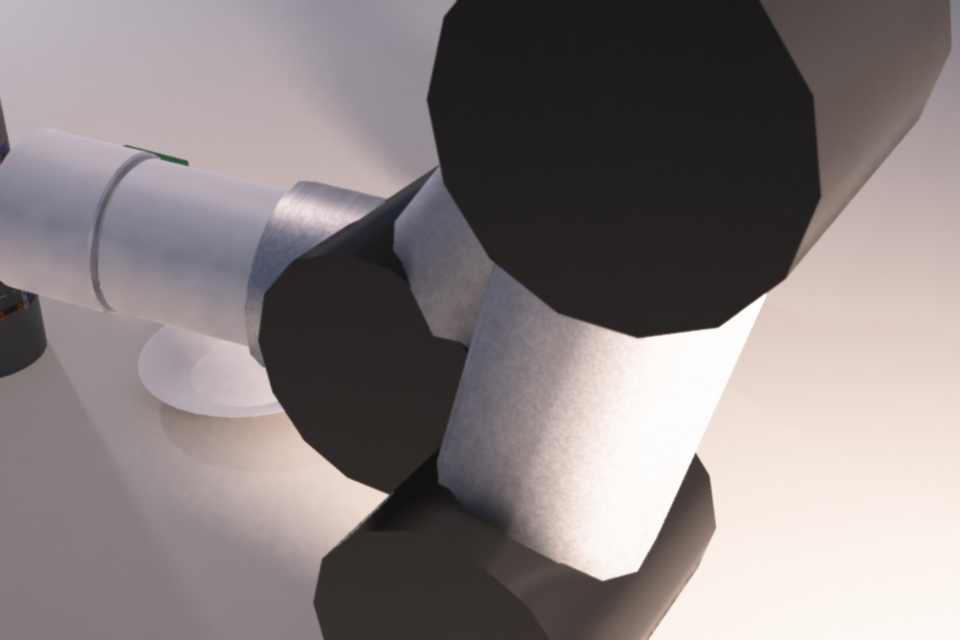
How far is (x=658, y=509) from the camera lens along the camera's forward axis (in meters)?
0.423

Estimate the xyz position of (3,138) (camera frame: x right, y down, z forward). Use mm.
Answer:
(-289, -110, 807)

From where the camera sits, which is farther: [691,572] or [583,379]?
[691,572]

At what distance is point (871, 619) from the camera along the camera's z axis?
2.211 ft

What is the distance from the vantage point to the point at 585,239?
0.332m

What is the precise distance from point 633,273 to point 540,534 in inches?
4.66

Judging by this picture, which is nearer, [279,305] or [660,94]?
[660,94]

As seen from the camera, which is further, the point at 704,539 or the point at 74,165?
the point at 74,165

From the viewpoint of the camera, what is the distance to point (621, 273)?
0.331m

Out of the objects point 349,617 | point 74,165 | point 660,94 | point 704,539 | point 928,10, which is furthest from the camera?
point 74,165

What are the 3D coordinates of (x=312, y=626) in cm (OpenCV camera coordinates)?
(-8.4, 15.4, 66.8)

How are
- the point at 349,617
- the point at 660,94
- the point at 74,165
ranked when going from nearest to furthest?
the point at 660,94, the point at 349,617, the point at 74,165

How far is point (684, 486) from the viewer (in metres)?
0.478

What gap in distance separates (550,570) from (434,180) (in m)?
0.135

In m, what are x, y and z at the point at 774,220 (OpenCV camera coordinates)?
(0.067, -0.023, 0.302)

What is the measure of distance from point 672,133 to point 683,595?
0.429 m

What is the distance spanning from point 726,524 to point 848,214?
0.416 m

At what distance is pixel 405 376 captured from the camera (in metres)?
0.483

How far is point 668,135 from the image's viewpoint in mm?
307

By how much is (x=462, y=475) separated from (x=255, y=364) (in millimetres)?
462

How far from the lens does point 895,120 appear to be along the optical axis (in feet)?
1.125

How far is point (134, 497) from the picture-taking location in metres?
0.755

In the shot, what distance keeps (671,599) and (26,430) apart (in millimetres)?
477
